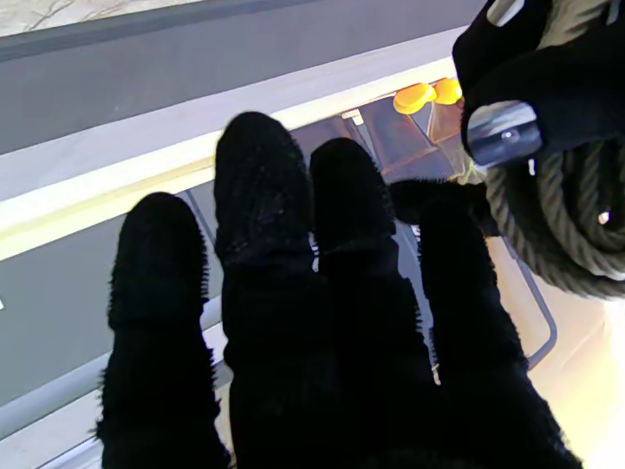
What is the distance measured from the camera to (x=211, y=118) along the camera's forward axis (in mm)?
414

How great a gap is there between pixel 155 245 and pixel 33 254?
0.297 meters

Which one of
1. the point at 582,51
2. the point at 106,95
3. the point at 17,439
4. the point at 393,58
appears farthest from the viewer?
the point at 393,58

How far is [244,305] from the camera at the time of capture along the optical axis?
0.096m

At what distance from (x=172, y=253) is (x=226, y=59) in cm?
36.5

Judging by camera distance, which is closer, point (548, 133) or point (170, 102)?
point (548, 133)

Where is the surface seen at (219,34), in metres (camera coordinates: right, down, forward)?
(-0.081, -0.181, 0.433)

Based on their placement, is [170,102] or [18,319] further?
[170,102]

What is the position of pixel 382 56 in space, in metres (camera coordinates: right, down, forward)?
(0.075, -0.188, 0.485)

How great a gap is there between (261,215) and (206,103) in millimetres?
350

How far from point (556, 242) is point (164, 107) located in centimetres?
36.0

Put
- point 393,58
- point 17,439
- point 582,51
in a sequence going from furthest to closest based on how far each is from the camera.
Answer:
1. point 393,58
2. point 17,439
3. point 582,51

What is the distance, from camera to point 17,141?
36.8cm

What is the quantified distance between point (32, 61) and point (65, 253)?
14.9 centimetres

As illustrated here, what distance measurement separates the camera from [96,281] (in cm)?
36.5

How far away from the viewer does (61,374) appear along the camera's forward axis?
0.349 meters

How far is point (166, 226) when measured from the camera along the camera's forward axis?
0.106 metres

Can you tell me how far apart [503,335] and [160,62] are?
388 mm

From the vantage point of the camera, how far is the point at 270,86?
0.437 meters

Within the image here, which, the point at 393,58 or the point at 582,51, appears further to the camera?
the point at 393,58

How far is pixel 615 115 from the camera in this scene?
0.283 ft

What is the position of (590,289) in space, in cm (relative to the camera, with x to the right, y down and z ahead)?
(6.7, 1.4, 10.7)

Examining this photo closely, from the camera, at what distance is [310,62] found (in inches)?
17.94
